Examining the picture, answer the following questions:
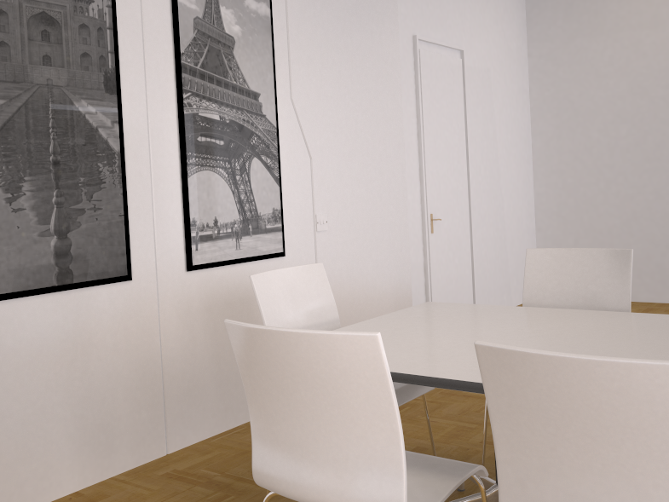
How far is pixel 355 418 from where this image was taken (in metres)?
1.81

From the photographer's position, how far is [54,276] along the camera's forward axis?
316 cm

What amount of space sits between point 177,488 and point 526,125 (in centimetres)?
584

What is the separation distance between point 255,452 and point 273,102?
2677mm

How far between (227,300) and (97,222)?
0.95m

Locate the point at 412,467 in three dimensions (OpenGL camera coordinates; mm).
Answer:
(211, -593, -2122)

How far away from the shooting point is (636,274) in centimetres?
758

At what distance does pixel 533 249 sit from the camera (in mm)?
3599

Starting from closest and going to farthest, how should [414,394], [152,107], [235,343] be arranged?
[235,343] < [414,394] < [152,107]

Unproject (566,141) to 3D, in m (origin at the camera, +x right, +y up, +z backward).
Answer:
(2.38, 1.13, -7.84)

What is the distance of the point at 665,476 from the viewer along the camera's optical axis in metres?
1.42

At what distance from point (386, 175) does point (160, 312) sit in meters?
2.25

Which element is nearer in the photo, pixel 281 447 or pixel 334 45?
pixel 281 447

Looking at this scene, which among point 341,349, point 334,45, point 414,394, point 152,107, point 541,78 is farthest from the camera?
point 541,78

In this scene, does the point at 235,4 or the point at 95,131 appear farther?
the point at 235,4

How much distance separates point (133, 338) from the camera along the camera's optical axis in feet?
11.6

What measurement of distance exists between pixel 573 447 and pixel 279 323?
165cm

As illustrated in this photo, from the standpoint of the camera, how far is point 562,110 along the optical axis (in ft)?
25.7

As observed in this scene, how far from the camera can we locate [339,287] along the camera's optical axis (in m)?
4.90

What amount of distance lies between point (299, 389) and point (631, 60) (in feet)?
21.8

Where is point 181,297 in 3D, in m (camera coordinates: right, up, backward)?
(-0.77, -0.24, -3.78)

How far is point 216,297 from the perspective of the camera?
398 cm

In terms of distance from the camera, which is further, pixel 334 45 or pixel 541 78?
pixel 541 78
